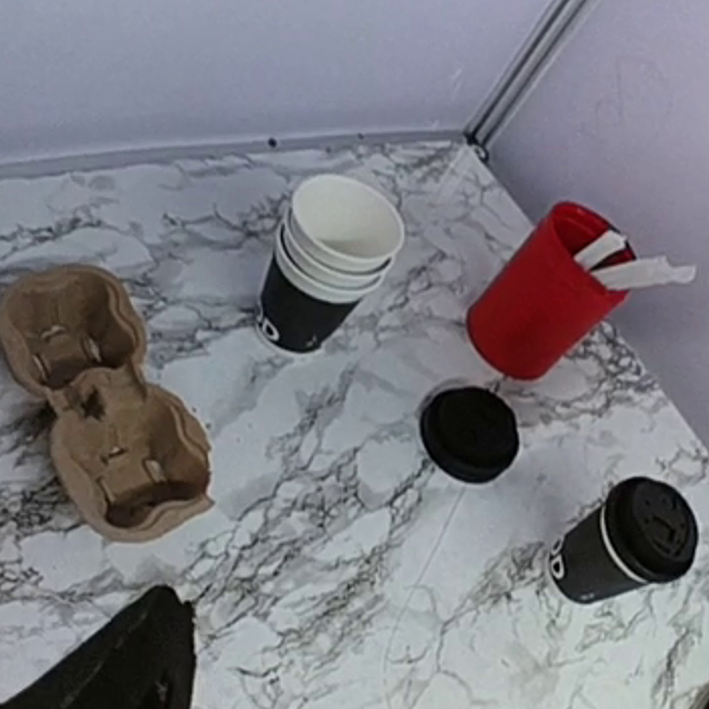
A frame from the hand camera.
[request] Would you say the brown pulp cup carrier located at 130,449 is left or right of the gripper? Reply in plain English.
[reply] In the photo, the brown pulp cup carrier located at 130,449 is found to the left of the gripper.
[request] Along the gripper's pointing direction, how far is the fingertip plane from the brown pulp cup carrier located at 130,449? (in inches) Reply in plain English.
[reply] Projected onto the approach axis, the distance from the fingertips to the brown pulp cup carrier located at 130,449 comes to 11.0 in.
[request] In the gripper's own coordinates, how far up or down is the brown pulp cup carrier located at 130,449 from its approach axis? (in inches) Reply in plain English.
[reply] The gripper's vertical error to the brown pulp cup carrier located at 130,449, expressed in its own frame, is 8.2 in down.
